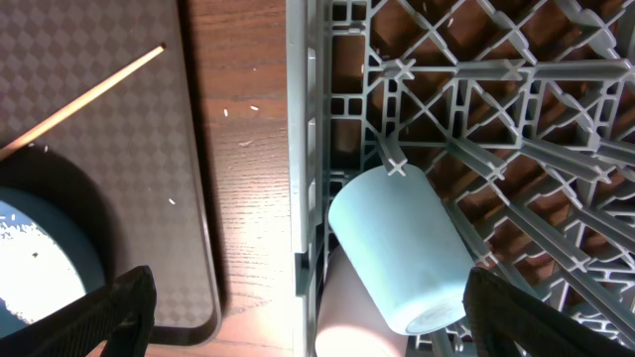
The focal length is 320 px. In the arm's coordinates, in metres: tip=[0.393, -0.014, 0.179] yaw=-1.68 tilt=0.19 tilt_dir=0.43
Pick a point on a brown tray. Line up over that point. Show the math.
Brown tray: pixel (111, 165)
Where the gripper would land: (337, 162)
Error right in the picture ≈ -0.213 m
Error up in the picture ≈ -0.009 m
Picture right, in the arm's axes = (cos(yaw), sin(yaw)) = (cos(-1.68), sin(-1.68)) = (-0.109, -0.994)
Picture up, in the arm's axes = (-sin(yaw), cos(yaw)) = (0.994, -0.109)
Move = error right × picture right + error up × picture up = -0.213 × (-0.109, -0.994) + (-0.009) × (0.994, -0.109) = (0.014, 0.213) m
Goal = tip + move = (0.393, -0.014) + (0.014, 0.213) = (0.407, 0.199) m
Length of the move = √(0.014² + 0.213²) = 0.213 m
Lined up before the move (within 0.02 m)? 0.213 ≥ 0.02, so no
